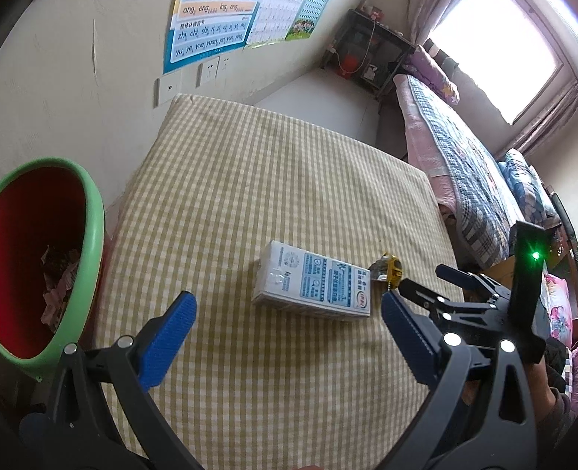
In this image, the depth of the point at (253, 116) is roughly 328 mm.
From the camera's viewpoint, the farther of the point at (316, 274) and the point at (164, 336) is the point at (316, 274).
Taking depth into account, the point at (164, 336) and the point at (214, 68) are 789 mm apart.
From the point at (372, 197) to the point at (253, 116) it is 229 mm.
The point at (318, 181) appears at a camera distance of 311 mm.
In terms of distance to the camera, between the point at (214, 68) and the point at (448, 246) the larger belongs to the point at (214, 68).
